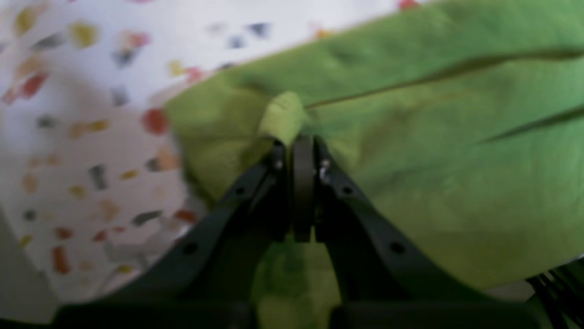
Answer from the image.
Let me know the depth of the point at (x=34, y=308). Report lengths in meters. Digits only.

0.187

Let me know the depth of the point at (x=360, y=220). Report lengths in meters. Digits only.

0.071

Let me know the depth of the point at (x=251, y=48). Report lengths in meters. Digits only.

0.119

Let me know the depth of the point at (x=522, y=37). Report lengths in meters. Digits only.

0.115

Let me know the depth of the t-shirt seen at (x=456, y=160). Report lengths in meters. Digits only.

0.128

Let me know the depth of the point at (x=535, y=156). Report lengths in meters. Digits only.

0.128

